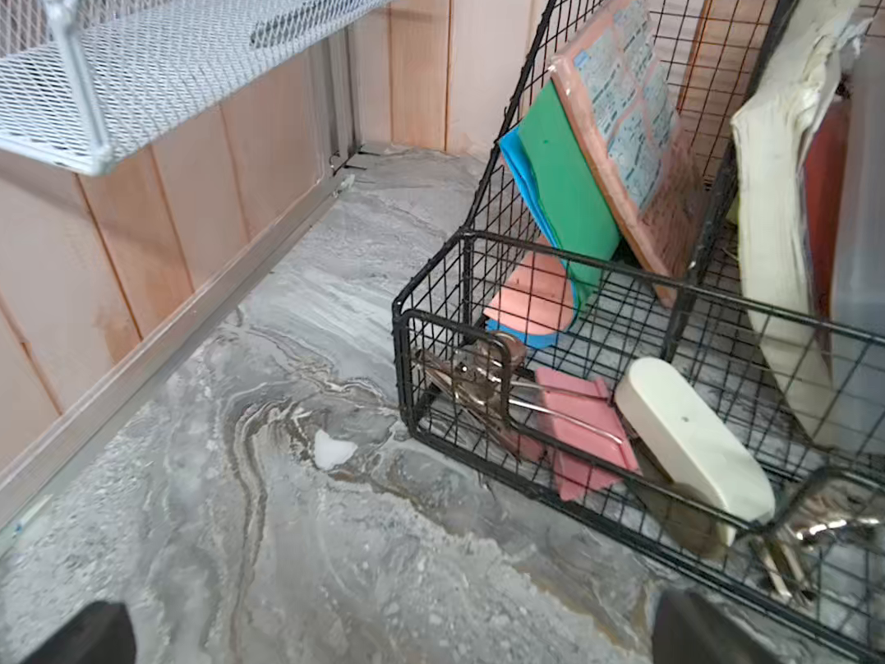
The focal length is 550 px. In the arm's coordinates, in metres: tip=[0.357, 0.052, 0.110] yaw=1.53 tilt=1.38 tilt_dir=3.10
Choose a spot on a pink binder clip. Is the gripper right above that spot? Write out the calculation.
Pink binder clip: at (583, 411)
Where the gripper would land: below the image
Offset right in the image ≈ 0.076 m
Offset up in the image ≈ 0.108 m
Image right, in the arm's axes = (cos(yaw), sin(yaw)) = (cos(1.53), sin(1.53)) = (0.041, 0.999)
Image up, in the arm's axes = (-sin(yaw), cos(yaw)) = (-0.999, 0.041)
Move = offset right * image right + offset up * image up = 0.076 * (0.041, 0.999) + 0.108 * (-0.999, 0.041) = (-0.105, 0.080) m
Target = tip + move = (0.357, 0.052) + (-0.105, 0.080) = (0.252, 0.132) m
Distance to move = sqrt((-0.105)^2 + 0.080^2) = 0.132 m
Lined up (within 0.02 m)? 0.132 >= 0.02, so no
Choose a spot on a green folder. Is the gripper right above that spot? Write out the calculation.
Green folder: at (564, 181)
Where the gripper would land: below the image
Offset right in the image ≈ 0.083 m
Offset up in the image ≈ 0.199 m
Image right, in the arm's axes = (cos(yaw), sin(yaw)) = (cos(1.53), sin(1.53)) = (0.041, 0.999)
Image up, in the arm's axes = (-sin(yaw), cos(yaw)) = (-0.999, 0.041)
Move = offset right * image right + offset up * image up = 0.083 * (0.041, 0.999) + 0.199 * (-0.999, 0.041) = (-0.195, 0.091) m
Target = tip + move = (0.357, 0.052) + (-0.195, 0.091) = (0.162, 0.143) m
Distance to move = sqrt((-0.195)^2 + 0.091^2) = 0.215 m
Lined up (within 0.02 m)? 0.215 >= 0.02, so no
